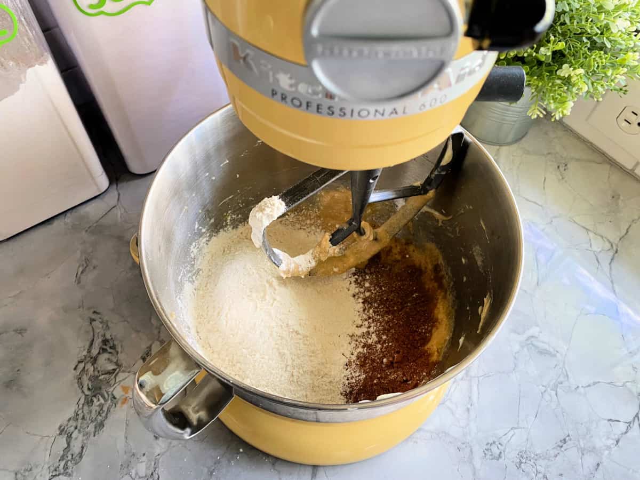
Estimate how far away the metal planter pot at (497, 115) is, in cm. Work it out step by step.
Opposite edges: (462, 121), (534, 121)
Physical span ≈ 11.3 cm
Apparent span = 534 - 462 = 72 px
Focal length ≈ 500 px
Distance from the camera = focal length * physical span / apparent span = 500 * 11.3 / 72 = 78.5 cm
